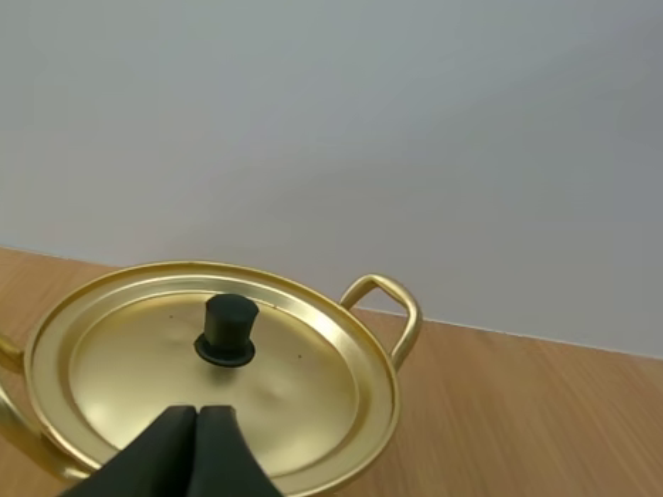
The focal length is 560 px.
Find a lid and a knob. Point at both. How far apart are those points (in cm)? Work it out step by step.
Lid: at (138, 345), depth ≈ 24.2 cm
Knob: at (223, 345), depth ≈ 23.4 cm
Difference in the image plane ≈ 3.8 cm
Depth difference = 24.2 - 23.4 = 0.8 cm
Total distance = √(difference in the image plane² + depth difference²) = √(3.8² + 0.8²) = 3.9 cm
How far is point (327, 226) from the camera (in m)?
0.415
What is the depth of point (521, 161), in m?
0.380
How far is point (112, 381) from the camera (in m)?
0.219
